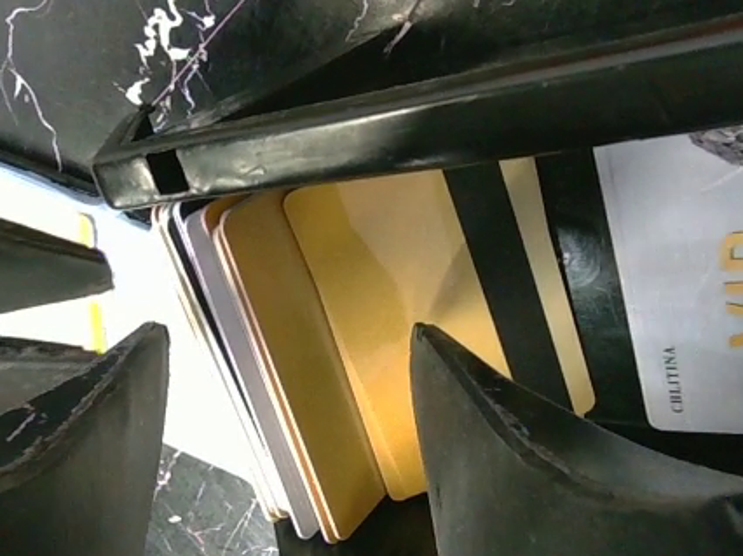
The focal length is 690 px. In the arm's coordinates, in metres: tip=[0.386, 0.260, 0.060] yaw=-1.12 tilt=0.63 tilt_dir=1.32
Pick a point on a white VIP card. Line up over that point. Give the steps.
White VIP card: at (729, 222)
Where the gripper would land: (291, 340)
Gap right in the picture ~ 0.078 m
Gap up in the picture ~ 0.026 m
Picture right, in the arm's axes = (cos(yaw), sin(yaw)) = (cos(-1.12), sin(-1.12)) = (0.436, -0.900)
Picture up, in the arm's axes = (-sin(yaw), cos(yaw)) = (0.900, 0.436)
Move = gap right * picture right + gap up * picture up = 0.078 * (0.436, -0.900) + 0.026 * (0.900, 0.436) = (0.057, -0.059) m
Goal = tip + move = (0.386, 0.260) + (0.057, -0.059) = (0.443, 0.201) m
Length of the move = sqrt(0.057**2 + (-0.059)**2) = 0.082 m
Lined up to begin with (within 0.02 m)? 0.082 >= 0.02, so no
